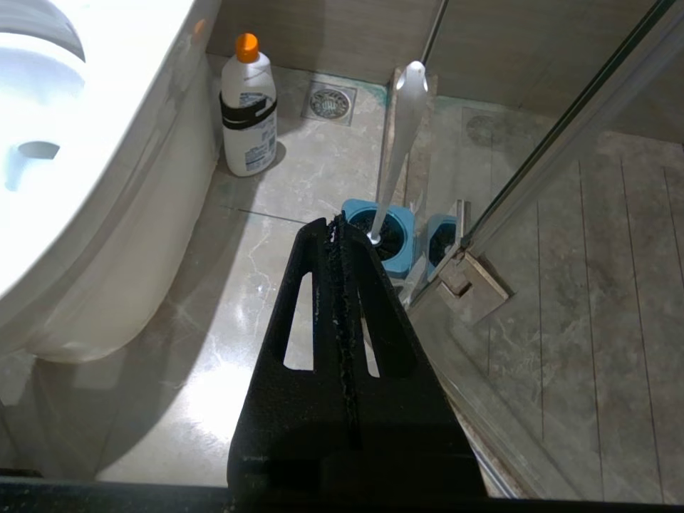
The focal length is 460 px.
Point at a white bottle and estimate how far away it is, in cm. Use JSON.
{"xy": [246, 83], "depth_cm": 63.4}
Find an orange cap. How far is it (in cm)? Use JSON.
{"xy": [246, 41], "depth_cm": 60.7}
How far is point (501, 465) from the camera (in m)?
0.585
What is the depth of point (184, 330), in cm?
68.9
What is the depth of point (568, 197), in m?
0.296
